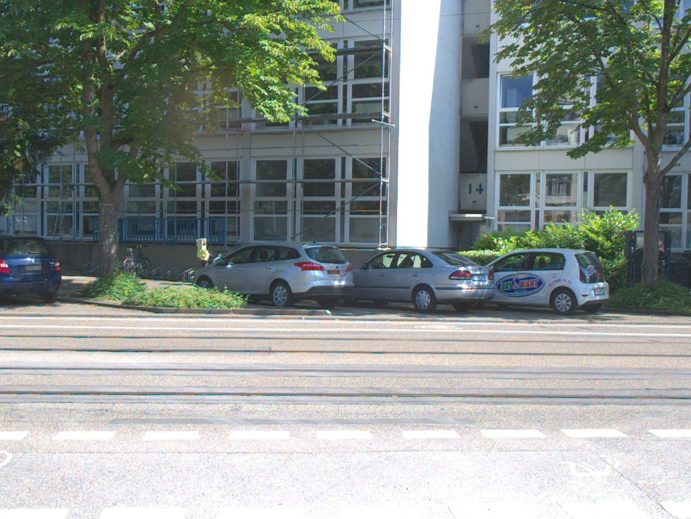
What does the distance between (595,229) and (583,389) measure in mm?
18019

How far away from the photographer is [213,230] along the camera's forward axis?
27.1 m

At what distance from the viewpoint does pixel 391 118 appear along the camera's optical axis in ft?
86.3

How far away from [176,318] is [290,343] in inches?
197

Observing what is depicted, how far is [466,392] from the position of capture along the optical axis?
8331mm

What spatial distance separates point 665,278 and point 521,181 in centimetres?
1739

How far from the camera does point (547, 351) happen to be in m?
11.5

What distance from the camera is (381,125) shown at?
87.1 ft

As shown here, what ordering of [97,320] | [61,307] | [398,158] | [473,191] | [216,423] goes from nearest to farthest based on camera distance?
[216,423] → [97,320] → [61,307] → [398,158] → [473,191]

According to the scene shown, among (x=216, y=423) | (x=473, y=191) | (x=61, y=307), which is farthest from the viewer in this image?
(x=473, y=191)

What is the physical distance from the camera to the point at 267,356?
34.4ft

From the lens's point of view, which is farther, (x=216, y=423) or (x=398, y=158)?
(x=398, y=158)

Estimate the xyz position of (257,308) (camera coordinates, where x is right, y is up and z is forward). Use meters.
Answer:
(-1.93, -1.02, 17.54)

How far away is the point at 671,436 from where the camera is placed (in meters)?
6.69

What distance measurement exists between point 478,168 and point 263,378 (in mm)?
28461

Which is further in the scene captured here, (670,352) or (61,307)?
(61,307)

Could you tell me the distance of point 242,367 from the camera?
9.65 meters

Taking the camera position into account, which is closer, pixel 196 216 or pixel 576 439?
pixel 576 439

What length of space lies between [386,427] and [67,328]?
8.48m

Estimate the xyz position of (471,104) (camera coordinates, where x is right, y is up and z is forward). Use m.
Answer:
(5.22, 6.11, 33.22)

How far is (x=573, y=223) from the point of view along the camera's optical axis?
3108 cm

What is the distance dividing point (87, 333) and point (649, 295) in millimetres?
13708

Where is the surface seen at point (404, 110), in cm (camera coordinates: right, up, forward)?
(194, 469, 2657)
